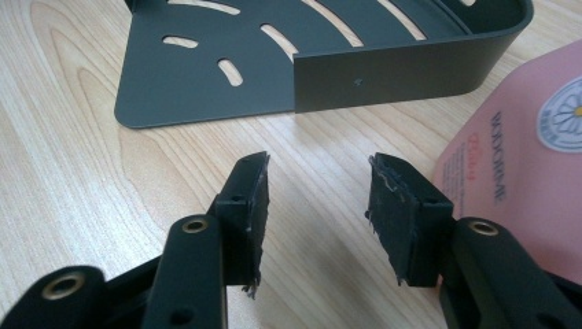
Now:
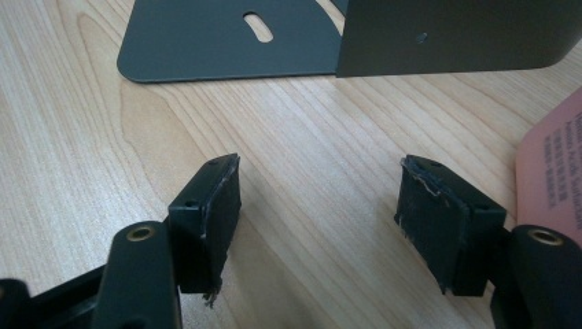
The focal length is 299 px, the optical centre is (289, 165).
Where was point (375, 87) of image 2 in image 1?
[327, 119]
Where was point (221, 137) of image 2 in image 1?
[203, 171]
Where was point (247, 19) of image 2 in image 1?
[221, 65]
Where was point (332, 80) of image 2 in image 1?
[292, 115]
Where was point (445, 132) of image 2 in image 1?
hidden
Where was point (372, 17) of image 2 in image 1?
[315, 71]
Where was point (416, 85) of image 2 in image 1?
[361, 116]
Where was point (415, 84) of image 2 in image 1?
[360, 115]
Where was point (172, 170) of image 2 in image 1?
[165, 201]
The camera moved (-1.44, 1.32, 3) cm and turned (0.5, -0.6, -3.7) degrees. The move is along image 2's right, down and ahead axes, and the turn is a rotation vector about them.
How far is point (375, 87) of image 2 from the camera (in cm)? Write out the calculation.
In image 1: (327, 119)
Lens distortion: small
Without the rotation = (327, 119) rotated by (-0.5, 0.6, 3.7) degrees = (333, 124)
Disparity in x = 333 − 375 = -42 px
Pixels from centre = 333 − 289 = 44 px
Depth = (focal length × move right − pixels from centre × move ahead) ÷ disparity = (299 × (-1.44) − 44 × 3) ÷ (-42) = (-430.56 − 132) ÷ (-42) = -562.56 ÷ (-42) = 13.4 cm
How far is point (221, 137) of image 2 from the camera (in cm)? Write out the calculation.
In image 1: (203, 171)
Lens distortion: small
Without the rotation = (203, 171) rotated by (-0.5, 0.6, 3.7) degrees = (206, 168)
Disparity in y = 168 − 137 = 31 px
Pixels from centre = 168 − 165 = 3 px
Depth = (focal length × move down − pixels from centre × move ahead) ÷ disparity = (299 × 1.32 − 3 × 3) ÷ 31 = (394.68 − 9) ÷ 31 = 385.68 ÷ 31 = 12.4 cm
